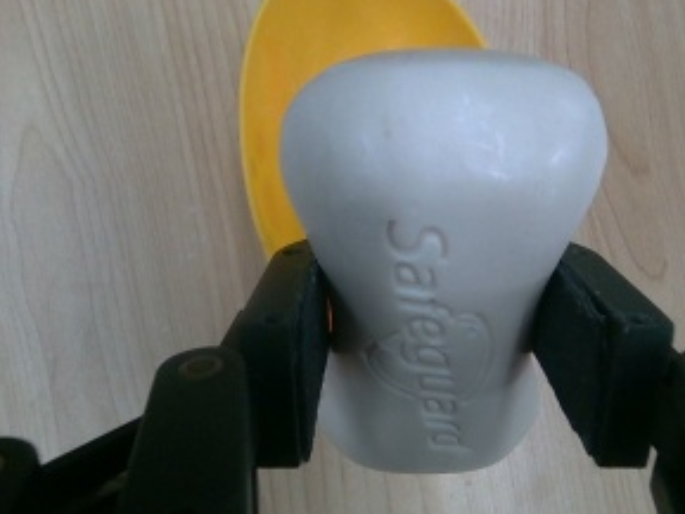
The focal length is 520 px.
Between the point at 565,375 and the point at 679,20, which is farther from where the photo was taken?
the point at 679,20

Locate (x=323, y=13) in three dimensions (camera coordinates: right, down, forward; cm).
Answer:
(-0.6, -8.3, 17.5)

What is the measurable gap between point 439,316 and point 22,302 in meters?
0.172

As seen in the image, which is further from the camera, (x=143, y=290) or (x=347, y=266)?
(x=143, y=290)

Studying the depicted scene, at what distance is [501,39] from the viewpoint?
197 mm

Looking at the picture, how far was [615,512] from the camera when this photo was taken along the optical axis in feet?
0.623

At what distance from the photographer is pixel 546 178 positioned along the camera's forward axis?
70 millimetres

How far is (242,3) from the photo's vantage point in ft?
0.641

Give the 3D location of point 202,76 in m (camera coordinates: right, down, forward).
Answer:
(-0.051, -0.067, 0.195)

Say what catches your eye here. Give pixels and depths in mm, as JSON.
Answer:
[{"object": "bowl", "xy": [271, 95], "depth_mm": 170}, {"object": "white soap", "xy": [442, 254], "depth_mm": 75}]

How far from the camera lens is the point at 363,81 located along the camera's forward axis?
72 mm

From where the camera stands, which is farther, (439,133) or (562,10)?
(562,10)

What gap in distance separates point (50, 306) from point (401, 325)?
0.159m

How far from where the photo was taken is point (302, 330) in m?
0.074

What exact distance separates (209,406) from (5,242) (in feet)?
0.557

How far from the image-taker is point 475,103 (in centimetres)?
6.9

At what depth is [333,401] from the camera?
9.8 centimetres
